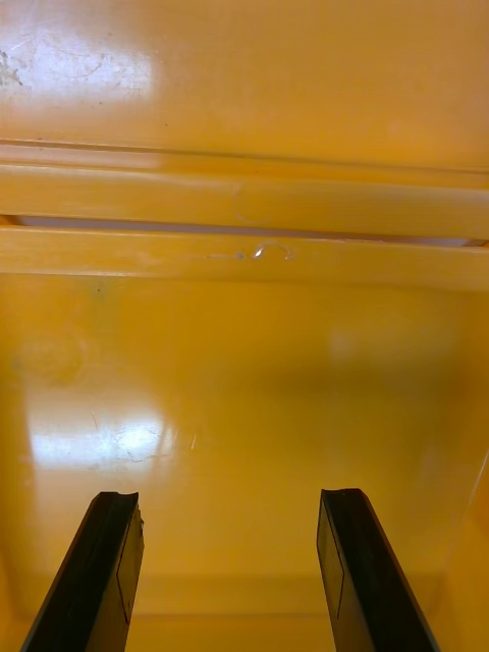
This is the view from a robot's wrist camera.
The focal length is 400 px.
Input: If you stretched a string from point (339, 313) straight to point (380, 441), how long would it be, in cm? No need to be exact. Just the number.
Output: 9
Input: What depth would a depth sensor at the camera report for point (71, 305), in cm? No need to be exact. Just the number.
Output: 19
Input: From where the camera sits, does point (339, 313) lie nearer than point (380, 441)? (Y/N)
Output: Y
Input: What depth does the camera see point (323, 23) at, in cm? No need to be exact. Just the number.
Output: 15
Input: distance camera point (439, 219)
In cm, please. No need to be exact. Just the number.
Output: 12
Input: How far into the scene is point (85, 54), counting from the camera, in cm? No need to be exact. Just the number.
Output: 16
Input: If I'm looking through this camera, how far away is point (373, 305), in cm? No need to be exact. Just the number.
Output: 20
